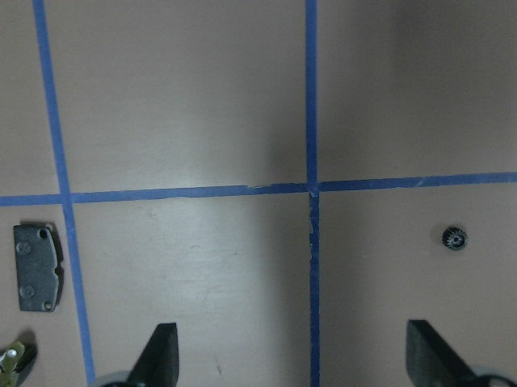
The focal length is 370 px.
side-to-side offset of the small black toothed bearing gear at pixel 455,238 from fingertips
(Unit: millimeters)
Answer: right by 178
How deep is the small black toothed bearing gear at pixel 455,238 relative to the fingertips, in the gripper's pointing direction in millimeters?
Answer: 212
